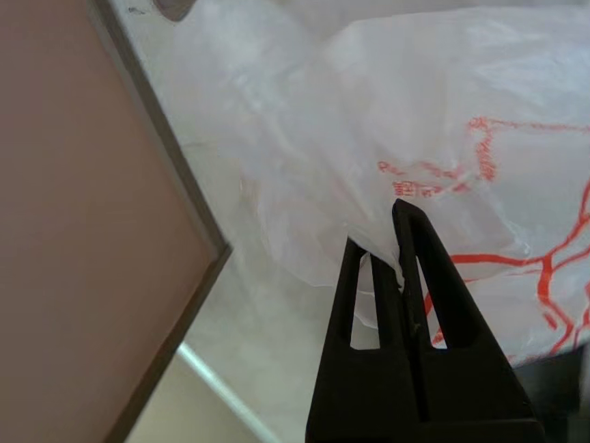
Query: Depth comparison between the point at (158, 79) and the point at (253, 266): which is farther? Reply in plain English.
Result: In this photo, of the point at (158, 79) and the point at (253, 266), the more distant one is the point at (253, 266).
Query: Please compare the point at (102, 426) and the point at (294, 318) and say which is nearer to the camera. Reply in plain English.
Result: Of the point at (102, 426) and the point at (294, 318), nearest the camera position is the point at (102, 426).
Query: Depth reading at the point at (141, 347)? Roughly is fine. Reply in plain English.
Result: The z-distance from the camera to the point at (141, 347) is 524 mm.
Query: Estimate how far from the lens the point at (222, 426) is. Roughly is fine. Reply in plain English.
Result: The camera sees the point at (222, 426) at a depth of 1111 mm.
